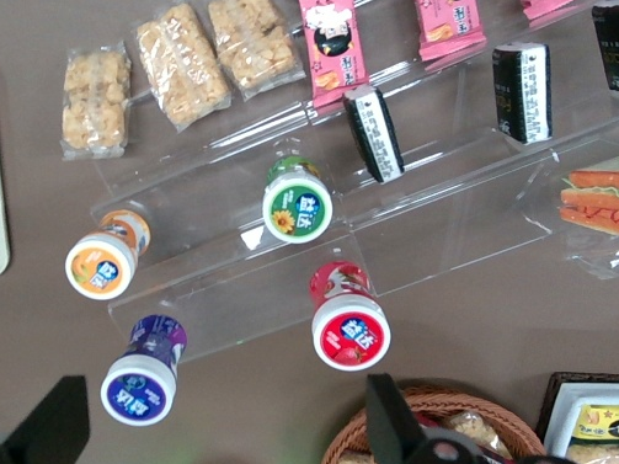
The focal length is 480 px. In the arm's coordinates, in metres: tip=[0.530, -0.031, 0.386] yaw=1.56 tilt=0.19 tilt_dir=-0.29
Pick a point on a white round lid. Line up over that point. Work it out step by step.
White round lid: at (139, 384)
Going straight down, the gripper lands at: (264, 193)
Error right in the image ≈ -0.093 m
Error up in the image ≈ -0.128 m
Image right, in the arm's axes = (cos(yaw), sin(yaw)) = (cos(1.56), sin(1.56)) = (0.011, 1.000)
Image up, in the arm's axes = (-sin(yaw), cos(yaw)) = (-1.000, 0.011)
Move = error right × image right + error up × image up = -0.093 × (0.011, 1.000) + (-0.128) × (-1.000, 0.011) = (0.127, -0.094) m
Goal = tip + move = (0.530, -0.031) + (0.127, -0.094) = (0.657, -0.125) m
Distance to move = √(0.127² + (-0.094)²) = 0.158 m
Already lined up (within 0.02 m)? 0.158 ≥ 0.02, so no
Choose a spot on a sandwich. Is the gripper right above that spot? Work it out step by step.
Sandwich: at (607, 197)
Going straight down, the gripper lands at: (264, 193)
Error right in the image ≈ 0.253 m
Error up in the image ≈ -0.001 m
Image right, in the arm's axes = (cos(yaw), sin(yaw)) = (cos(1.56), sin(1.56)) = (0.011, 1.000)
Image up, in the arm's axes = (-sin(yaw), cos(yaw)) = (-1.000, 0.011)
Move = error right × image right + error up × image up = 0.253 × (0.011, 1.000) + (-0.001) × (-1.000, 0.011) = (0.004, 0.253) m
Goal = tip + move = (0.530, -0.031) + (0.004, 0.253) = (0.534, 0.222) m
Distance to move = √(0.004² + 0.253²) = 0.253 m
Lined up (within 0.02 m)? 0.253 ≥ 0.02, so no
